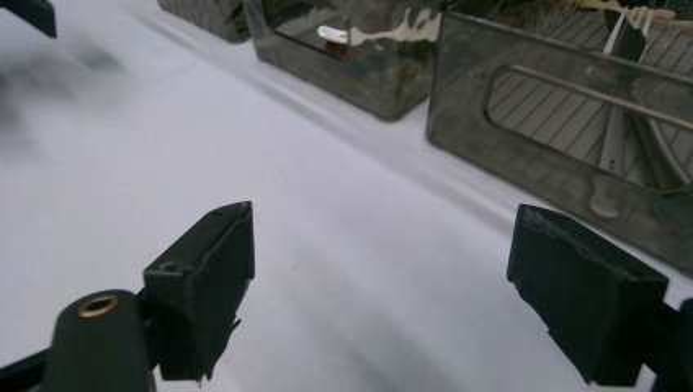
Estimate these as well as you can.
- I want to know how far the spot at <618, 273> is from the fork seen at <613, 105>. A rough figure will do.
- 10 centimeters
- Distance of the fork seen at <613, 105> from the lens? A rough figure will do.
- 13 centimeters
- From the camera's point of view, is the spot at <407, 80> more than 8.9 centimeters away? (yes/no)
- yes
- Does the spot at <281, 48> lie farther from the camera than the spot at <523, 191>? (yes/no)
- yes
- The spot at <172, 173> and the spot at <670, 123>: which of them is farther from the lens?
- the spot at <172, 173>
